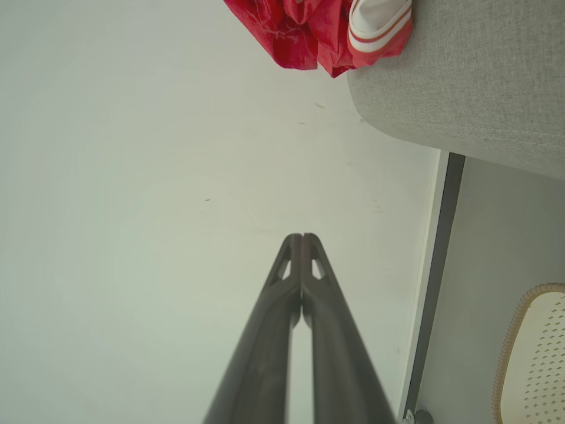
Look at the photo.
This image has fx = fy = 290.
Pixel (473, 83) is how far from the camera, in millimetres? 169
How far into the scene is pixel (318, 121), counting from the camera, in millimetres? 593
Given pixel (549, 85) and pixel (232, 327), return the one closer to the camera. pixel (549, 85)
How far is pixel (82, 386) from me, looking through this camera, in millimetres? 819
